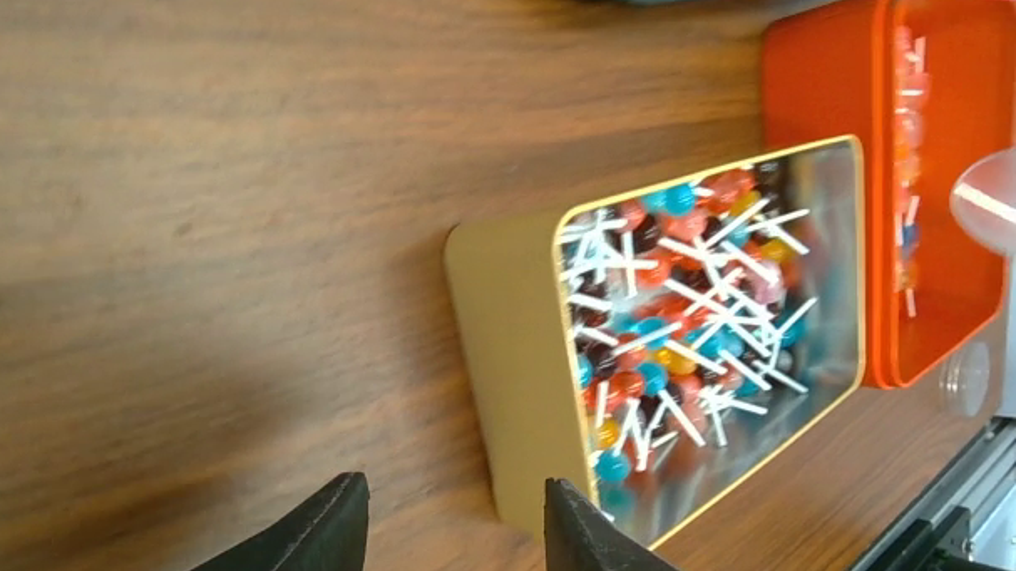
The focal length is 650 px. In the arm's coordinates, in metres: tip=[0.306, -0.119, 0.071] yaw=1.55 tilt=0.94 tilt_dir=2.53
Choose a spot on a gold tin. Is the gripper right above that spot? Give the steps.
Gold tin: at (509, 377)
Spot straight below the gripper: (342, 447)
Offset right in the picture ≈ 0.047 m
Offset up in the picture ≈ 0.020 m
Picture right, in the arm's axes = (cos(yaw), sin(yaw)) = (cos(1.55), sin(1.55)) = (0.021, 1.000)
Picture up, in the arm's axes = (-sin(yaw), cos(yaw)) = (-1.000, 0.021)
Move = offset right × picture right + offset up × picture up = 0.047 × (0.021, 1.000) + 0.020 × (-1.000, 0.021) = (-0.019, 0.047) m
Goal = tip + move = (0.306, -0.119) + (-0.019, 0.047) = (0.287, -0.072) m
Distance to move = √((-0.019)² + 0.047²) = 0.051 m
Lined up (within 0.02 m)? 0.051 ≥ 0.02, so no
